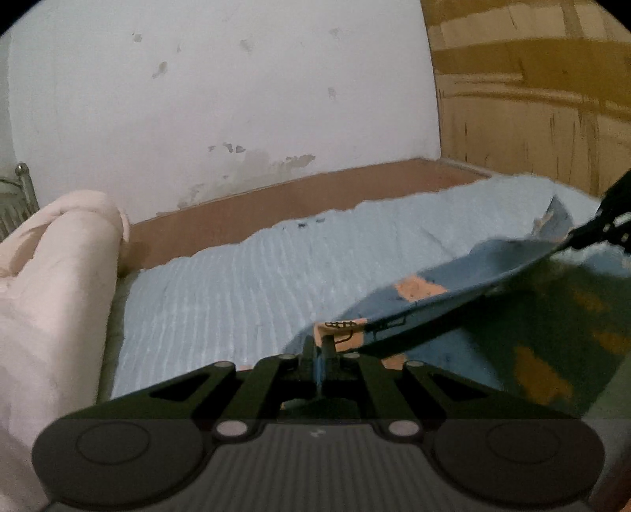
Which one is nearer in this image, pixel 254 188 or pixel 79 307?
pixel 79 307

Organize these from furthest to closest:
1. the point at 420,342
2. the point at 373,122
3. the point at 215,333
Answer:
1. the point at 373,122
2. the point at 215,333
3. the point at 420,342

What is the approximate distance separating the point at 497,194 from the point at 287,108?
101.8cm

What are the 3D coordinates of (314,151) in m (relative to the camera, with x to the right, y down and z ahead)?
(-0.023, -0.594, 1.349)

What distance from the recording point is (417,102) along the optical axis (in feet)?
4.41

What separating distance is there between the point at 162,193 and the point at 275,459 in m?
1.47

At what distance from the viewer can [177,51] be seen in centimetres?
94.4

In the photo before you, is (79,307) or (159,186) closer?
(79,307)

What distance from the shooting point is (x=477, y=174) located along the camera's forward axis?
42.14 inches

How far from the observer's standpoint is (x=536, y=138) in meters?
0.83

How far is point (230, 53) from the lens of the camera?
3.361 ft

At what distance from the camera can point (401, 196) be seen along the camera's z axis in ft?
3.03

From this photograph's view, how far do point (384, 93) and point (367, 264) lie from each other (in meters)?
1.27

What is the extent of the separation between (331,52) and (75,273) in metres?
1.41

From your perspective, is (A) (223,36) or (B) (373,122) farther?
(B) (373,122)

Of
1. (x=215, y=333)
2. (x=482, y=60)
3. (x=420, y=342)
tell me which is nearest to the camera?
(x=420, y=342)

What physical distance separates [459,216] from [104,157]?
1.50 meters

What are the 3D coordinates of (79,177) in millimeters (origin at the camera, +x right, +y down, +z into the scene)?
(-1215, -489, 1058)

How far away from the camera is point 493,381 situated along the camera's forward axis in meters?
0.22

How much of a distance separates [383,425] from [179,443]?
4.6 centimetres

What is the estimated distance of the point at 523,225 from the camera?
48.7 centimetres

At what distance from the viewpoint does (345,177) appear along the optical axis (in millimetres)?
1228

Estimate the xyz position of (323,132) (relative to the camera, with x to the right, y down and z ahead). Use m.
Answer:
(0.023, -0.687, 1.317)
